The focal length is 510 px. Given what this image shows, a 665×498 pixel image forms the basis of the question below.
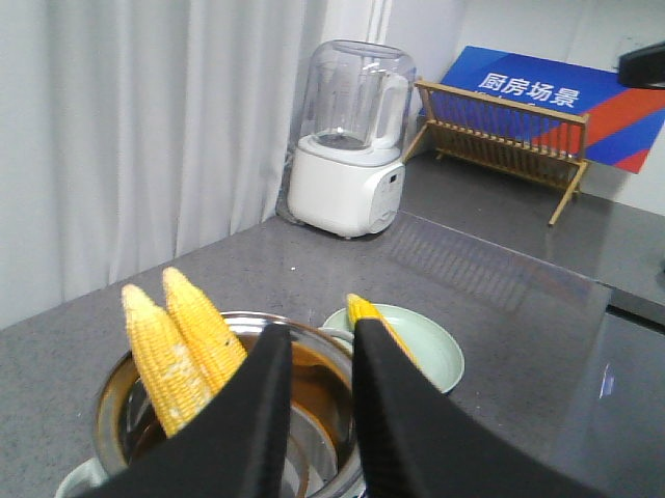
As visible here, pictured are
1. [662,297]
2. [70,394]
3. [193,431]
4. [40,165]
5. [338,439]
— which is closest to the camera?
[193,431]

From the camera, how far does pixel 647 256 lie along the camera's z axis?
117.8 cm

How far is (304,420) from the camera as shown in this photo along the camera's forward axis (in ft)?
1.750

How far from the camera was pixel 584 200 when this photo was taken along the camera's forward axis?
1.460 meters

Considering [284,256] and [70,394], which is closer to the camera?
[70,394]

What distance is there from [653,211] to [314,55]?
43.09 inches

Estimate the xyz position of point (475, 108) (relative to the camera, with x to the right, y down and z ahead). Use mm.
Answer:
(402, -305, 1332)

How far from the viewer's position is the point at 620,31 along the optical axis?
137.3 centimetres

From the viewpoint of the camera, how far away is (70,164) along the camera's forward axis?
69.3cm

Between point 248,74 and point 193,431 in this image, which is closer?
point 193,431

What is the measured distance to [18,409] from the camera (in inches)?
22.24

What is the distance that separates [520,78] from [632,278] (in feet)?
2.196

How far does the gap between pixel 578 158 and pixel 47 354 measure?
1.192 m

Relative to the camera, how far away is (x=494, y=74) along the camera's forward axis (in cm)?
151.0

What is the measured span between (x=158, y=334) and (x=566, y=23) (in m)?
1.444

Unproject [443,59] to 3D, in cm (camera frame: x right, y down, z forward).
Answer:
(37.4, -50.5, 156.1)

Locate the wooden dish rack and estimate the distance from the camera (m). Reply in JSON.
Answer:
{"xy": [499, 129], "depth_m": 1.366}

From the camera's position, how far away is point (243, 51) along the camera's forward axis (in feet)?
2.804
